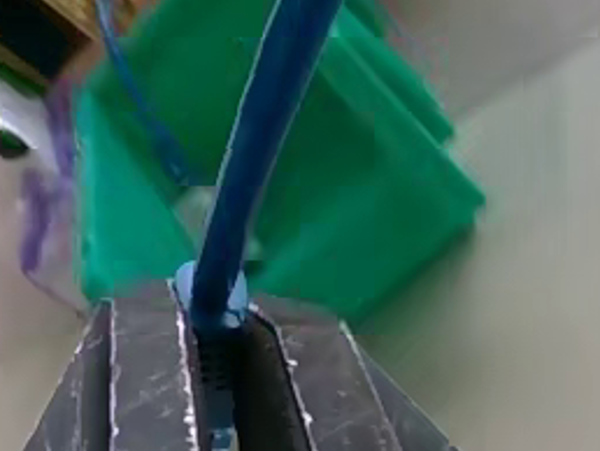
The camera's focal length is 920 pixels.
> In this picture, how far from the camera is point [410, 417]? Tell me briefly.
I'd estimate 7.4 cm.
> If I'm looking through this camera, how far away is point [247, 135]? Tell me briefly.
Depth: 8.3 cm.
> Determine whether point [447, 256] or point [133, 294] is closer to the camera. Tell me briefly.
It's point [133, 294].
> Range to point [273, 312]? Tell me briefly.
Its depth is about 8.8 cm.
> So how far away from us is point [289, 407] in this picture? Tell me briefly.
7.3 cm.
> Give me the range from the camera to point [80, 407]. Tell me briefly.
I'd say 6.9 cm.
